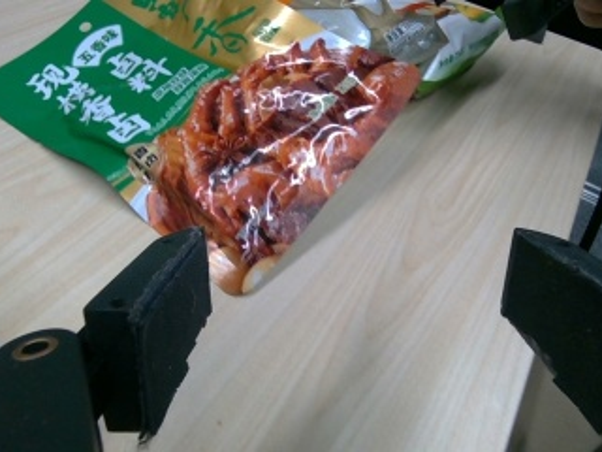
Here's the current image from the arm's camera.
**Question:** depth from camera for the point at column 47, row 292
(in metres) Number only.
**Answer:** 0.187

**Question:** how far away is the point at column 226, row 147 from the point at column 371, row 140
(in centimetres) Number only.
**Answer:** 7.8

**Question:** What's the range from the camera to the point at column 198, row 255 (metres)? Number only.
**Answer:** 0.091

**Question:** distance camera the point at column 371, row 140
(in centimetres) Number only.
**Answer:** 22.0

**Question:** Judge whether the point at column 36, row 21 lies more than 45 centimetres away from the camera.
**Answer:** No

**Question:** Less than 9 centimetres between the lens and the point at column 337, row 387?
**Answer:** No

